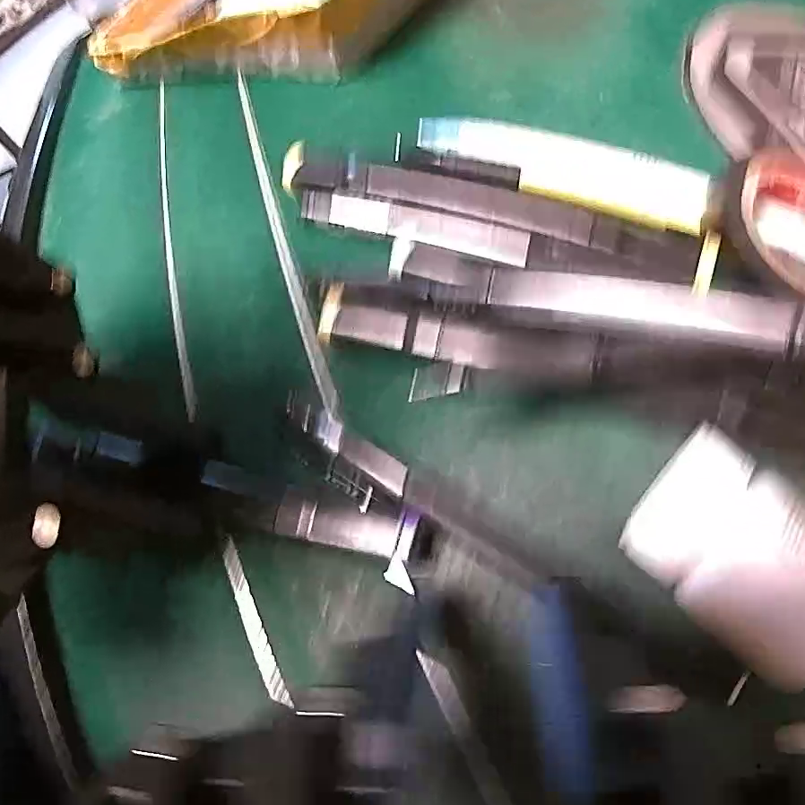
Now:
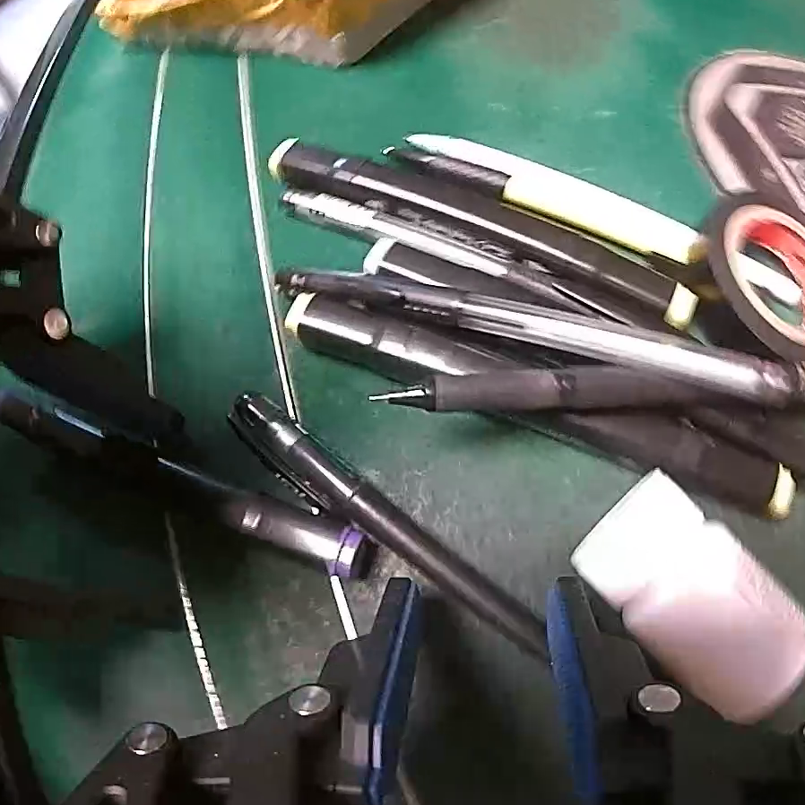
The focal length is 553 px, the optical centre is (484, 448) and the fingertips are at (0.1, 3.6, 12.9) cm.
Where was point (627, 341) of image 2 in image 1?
[654, 313]
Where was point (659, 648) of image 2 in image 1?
[717, 620]
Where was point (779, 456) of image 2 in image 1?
out of view
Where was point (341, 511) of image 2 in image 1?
[391, 506]
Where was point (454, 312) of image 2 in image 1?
[481, 307]
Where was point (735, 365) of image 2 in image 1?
[762, 329]
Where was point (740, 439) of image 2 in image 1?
[776, 398]
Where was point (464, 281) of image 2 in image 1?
[488, 274]
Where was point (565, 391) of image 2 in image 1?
[598, 373]
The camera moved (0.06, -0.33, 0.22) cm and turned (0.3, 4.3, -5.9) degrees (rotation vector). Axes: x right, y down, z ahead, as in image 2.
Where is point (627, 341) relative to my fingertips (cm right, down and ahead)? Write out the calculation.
Match in image 1: (654, 313)
Lens distortion: small
Without the rotation = (654, 313) rotated by (-0.3, -4.3, 5.9) degrees = (622, 334)
Disparity in y = 334 - 341 = -7 px, too small to triangulate
Depth by eye: about 14.3 cm
Right of the camera: about 3.8 cm
Down from the camera: about -2.9 cm
Offset = (right, down, depth) - fingertips = (3.8, -2.9, 14.3) - (0.1, 3.6, 12.9) = (3.7, -6.5, 1.4) cm
Is that point where the fingertips would close? no
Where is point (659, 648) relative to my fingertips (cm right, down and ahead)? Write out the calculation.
Match in image 1: (717, 620)
Lens distortion: too large to triangulate
Depth by eye: about 11.9 cm
Right of the camera: about 4.1 cm
Down from the camera: about 4.7 cm
Offset = (right, down, depth) - fingertips = (4.1, 4.7, 11.9) - (0.1, 3.6, 12.9) = (4.0, 1.1, -1.0) cm
Is that point where the fingertips would close? maybe
